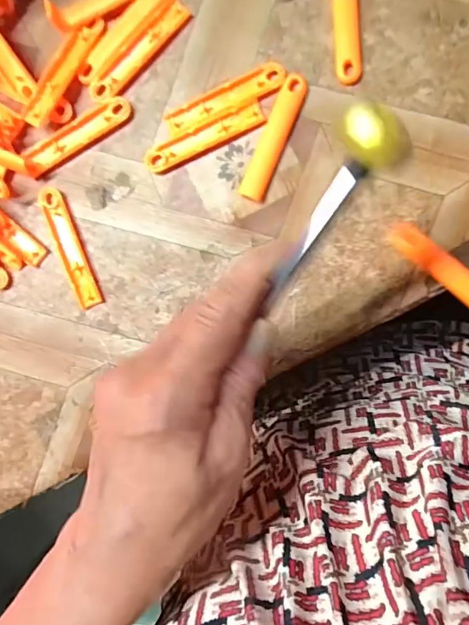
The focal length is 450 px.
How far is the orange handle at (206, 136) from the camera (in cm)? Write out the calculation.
Edges: (146, 166), (263, 113)
Actual size ≈ 7.7 cm
Apparent size = √((263 − 146)² + (166 − 113)²) = 128 px
Depth = focal length × actual size / apparent size = 450 × 7.7 / 128 = 27.1 cm
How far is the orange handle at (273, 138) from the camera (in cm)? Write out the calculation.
Edges: (300, 75), (248, 200)
Actual size ≈ 8.1 cm
Apparent size = √((300 − 248)² + (200 − 75)²) = 135 px
Depth = focal length × actual size / apparent size = 450 × 8.1 / 135 = 27.0 cm
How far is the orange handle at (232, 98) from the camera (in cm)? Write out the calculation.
Edges: (166, 129), (286, 70)
Actual size ≈ 7.9 cm
Apparent size = √((286 − 166)² + (129 − 70)²) = 134 px
Depth = focal length × actual size / apparent size = 450 × 7.9 / 134 = 26.5 cm
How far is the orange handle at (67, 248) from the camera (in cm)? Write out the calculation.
Edges: (46, 186), (94, 307)
Actual size ≈ 8.1 cm
Apparent size = √((94 − 46)² + (307 − 186)²) = 130 px
Depth = focal length × actual size / apparent size = 450 × 8.1 / 130 = 28.0 cm
